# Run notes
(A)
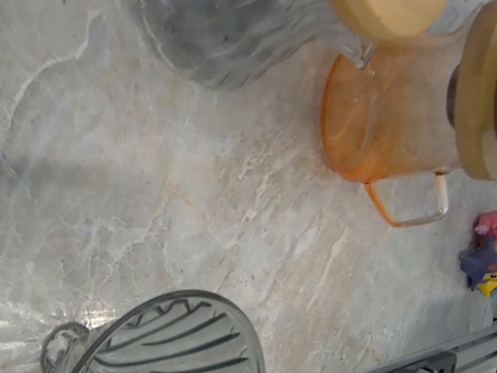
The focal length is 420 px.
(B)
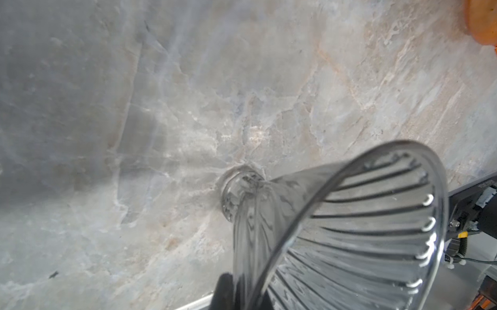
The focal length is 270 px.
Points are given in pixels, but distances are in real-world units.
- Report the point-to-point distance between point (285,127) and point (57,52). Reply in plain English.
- Best guess: 119 mm.
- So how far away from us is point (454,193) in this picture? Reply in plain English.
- 368 mm.
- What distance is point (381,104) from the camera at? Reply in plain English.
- 207 mm from the camera.
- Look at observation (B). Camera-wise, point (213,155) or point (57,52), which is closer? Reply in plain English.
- Point (57,52) is closer to the camera.
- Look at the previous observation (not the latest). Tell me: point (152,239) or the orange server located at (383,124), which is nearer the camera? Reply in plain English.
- Pretty sure it's point (152,239).
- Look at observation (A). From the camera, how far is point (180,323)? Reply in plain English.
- Estimated at 162 mm.
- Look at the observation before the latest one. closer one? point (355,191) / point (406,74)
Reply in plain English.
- Point (406,74) is in front.
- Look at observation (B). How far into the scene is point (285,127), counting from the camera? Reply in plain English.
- Looks like 166 mm.
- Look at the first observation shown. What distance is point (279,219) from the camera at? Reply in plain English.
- Somewhere near 329 mm.
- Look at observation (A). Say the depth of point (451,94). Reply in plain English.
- Around 296 mm.
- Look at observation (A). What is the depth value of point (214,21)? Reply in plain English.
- The depth is 204 mm.
